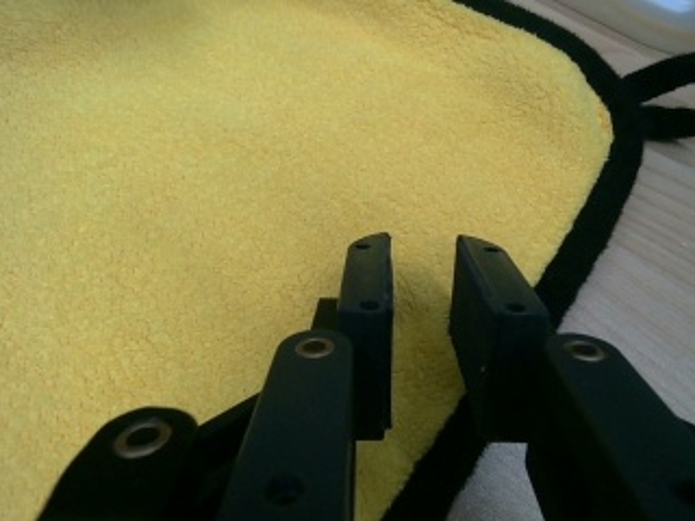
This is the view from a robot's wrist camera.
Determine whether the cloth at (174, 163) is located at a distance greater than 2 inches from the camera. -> Yes
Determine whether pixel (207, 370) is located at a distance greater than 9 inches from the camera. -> No
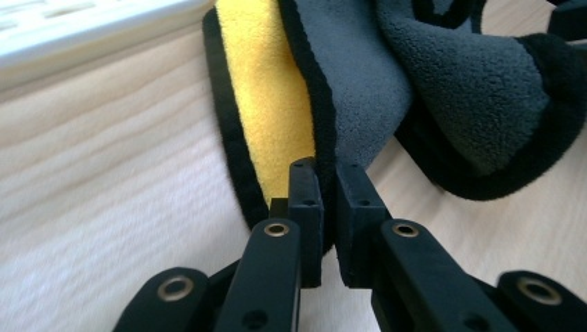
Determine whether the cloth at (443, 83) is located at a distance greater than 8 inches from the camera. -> No
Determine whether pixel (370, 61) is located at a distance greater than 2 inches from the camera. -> Yes
